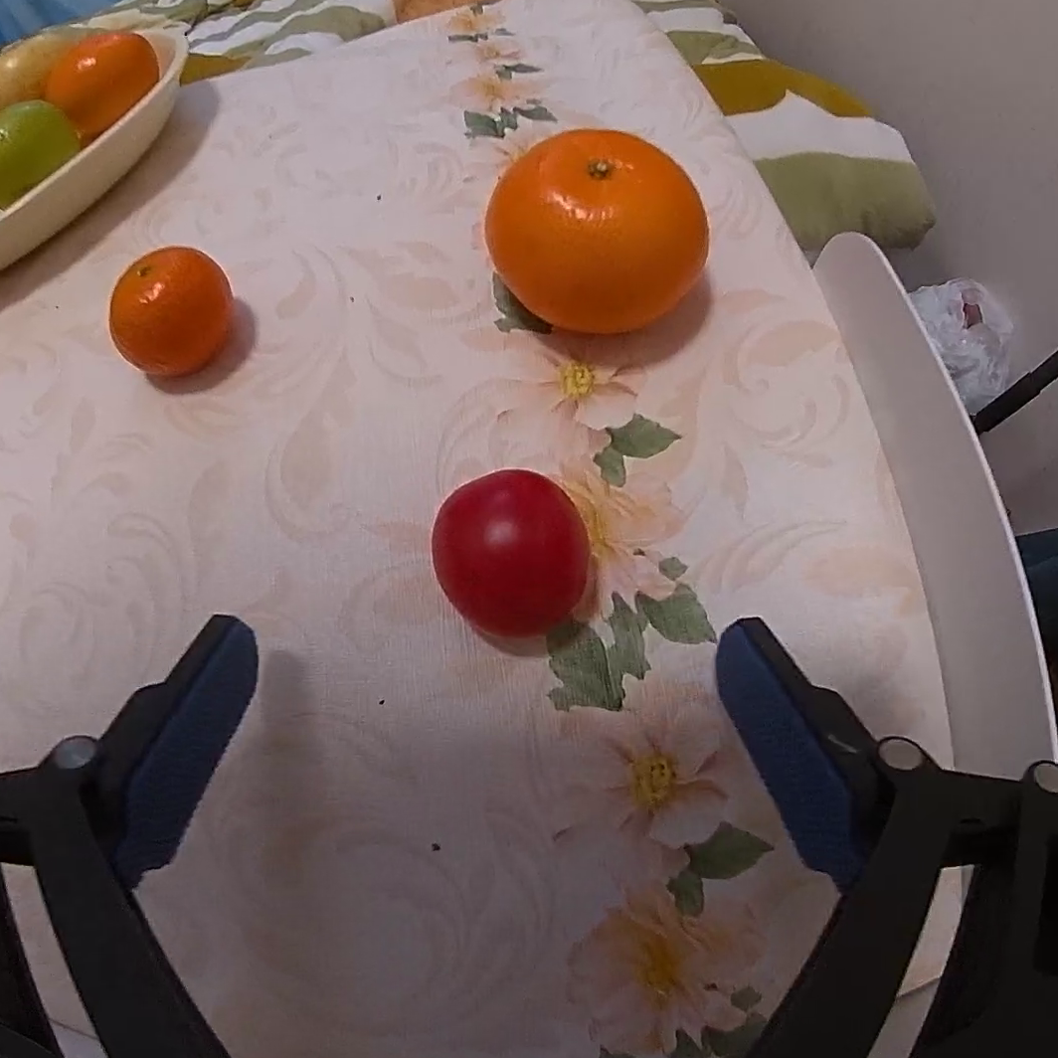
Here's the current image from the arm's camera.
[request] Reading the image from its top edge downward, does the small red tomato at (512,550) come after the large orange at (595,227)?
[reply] yes
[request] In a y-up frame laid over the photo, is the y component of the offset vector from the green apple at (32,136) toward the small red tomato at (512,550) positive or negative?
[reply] negative
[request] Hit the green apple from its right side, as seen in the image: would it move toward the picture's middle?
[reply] no
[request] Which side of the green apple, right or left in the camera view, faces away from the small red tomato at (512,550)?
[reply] left
